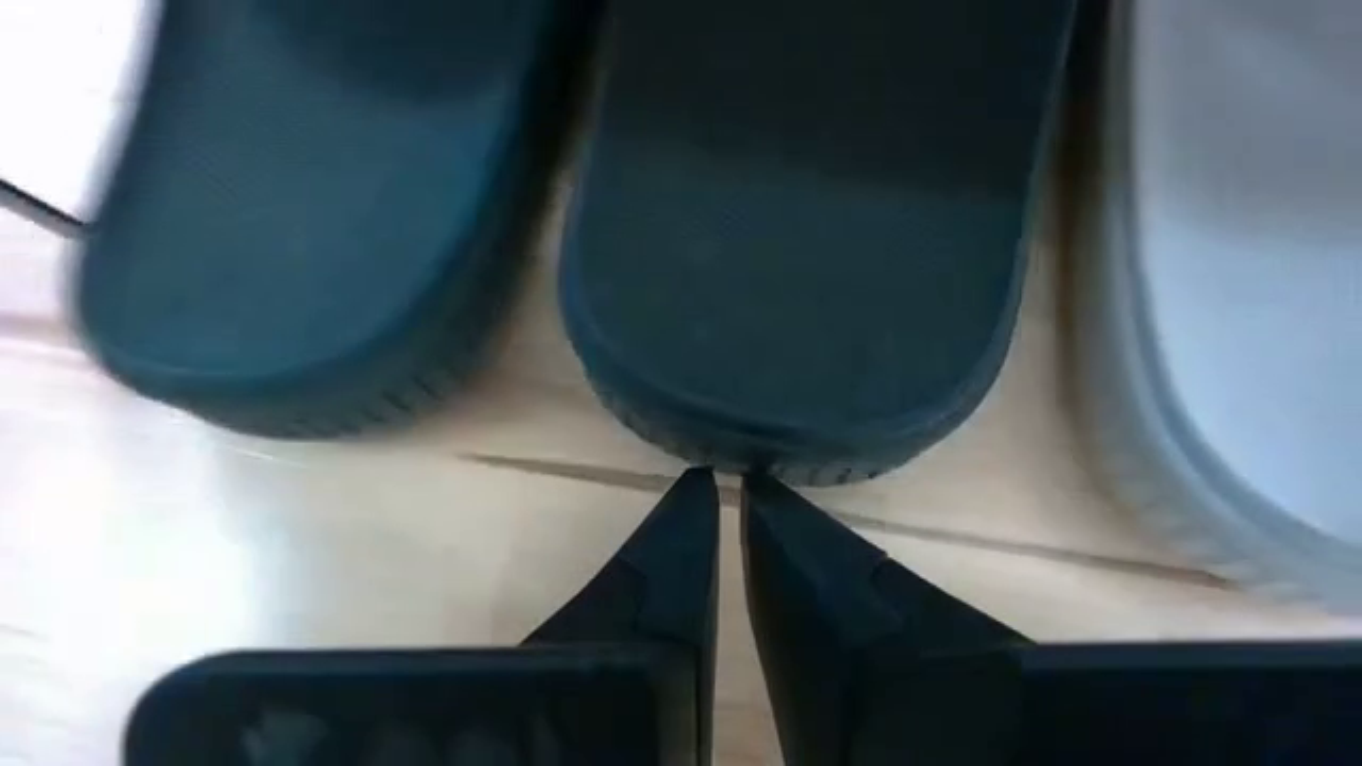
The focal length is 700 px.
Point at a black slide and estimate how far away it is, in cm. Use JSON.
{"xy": [801, 224], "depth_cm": 11.2}
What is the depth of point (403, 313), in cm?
11.7
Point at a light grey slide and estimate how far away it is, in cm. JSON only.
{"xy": [1222, 215], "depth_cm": 11.3}
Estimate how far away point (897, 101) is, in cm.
11.5
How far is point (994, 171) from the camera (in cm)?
11.1
